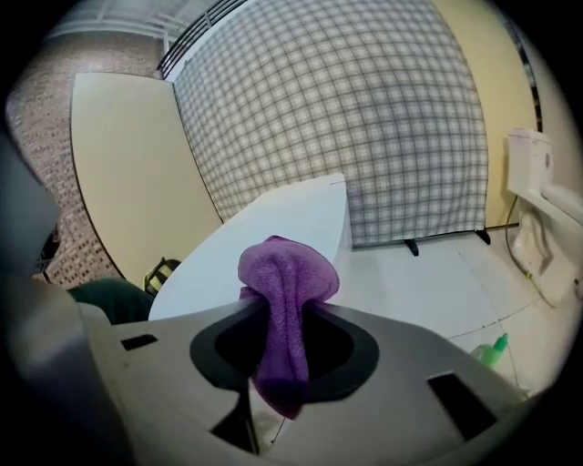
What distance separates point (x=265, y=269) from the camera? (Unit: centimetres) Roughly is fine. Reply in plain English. From the viewpoint of this photo, point (x=265, y=269) is 10 centimetres away.
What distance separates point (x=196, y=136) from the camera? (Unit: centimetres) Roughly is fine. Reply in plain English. From the viewpoint of this photo, point (x=196, y=136) is 85 centimetres away.
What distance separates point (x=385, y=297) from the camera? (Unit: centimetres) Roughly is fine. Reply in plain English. From the viewpoint of this photo, point (x=385, y=297) is 54 centimetres away.
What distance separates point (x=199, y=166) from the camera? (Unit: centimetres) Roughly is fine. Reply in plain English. From the viewpoint of this photo, point (x=199, y=166) is 99 centimetres away.
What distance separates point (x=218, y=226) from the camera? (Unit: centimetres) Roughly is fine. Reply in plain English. From the viewpoint of this photo, point (x=218, y=226) is 117 centimetres away.
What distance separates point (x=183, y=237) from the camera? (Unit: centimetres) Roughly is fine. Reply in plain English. From the viewpoint of this photo, point (x=183, y=237) is 86 centimetres away.
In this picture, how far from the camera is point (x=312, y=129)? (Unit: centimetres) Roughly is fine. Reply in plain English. The distance between the lens and point (x=312, y=129) is 58 centimetres.
